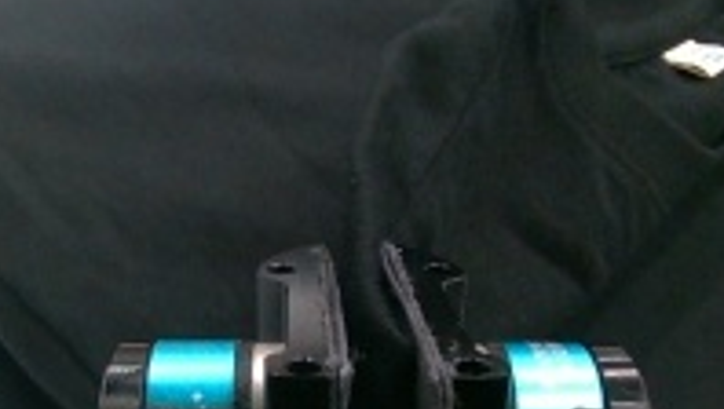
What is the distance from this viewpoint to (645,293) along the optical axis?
0.640 feet

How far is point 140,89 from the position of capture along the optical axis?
18.5 centimetres

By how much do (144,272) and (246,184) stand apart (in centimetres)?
3.5

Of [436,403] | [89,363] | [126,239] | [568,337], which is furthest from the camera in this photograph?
[568,337]

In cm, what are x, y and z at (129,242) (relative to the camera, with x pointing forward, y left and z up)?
(15.6, 4.7, -0.8)

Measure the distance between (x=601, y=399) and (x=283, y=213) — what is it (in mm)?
103

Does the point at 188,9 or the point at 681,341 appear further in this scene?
the point at 188,9

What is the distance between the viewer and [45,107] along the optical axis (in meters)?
0.173

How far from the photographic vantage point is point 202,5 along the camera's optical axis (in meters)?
0.215

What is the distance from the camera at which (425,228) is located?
0.180 meters

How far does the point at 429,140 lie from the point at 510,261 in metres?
0.035

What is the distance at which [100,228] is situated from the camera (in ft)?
0.513

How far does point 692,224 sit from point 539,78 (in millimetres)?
56

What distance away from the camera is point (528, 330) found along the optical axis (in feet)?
0.571

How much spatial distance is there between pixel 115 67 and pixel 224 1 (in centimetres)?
4.3

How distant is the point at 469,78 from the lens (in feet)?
0.697

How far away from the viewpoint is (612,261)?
0.195 metres

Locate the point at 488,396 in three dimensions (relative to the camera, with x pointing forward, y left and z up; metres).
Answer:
(0.078, -0.012, -0.019)

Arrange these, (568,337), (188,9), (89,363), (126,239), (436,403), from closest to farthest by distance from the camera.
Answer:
(436,403) → (89,363) → (126,239) → (568,337) → (188,9)

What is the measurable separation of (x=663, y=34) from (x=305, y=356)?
226mm

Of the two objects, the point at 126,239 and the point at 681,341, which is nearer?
the point at 126,239

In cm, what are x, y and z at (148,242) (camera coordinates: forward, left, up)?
(15.8, 4.4, -0.8)

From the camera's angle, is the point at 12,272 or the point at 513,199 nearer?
the point at 12,272
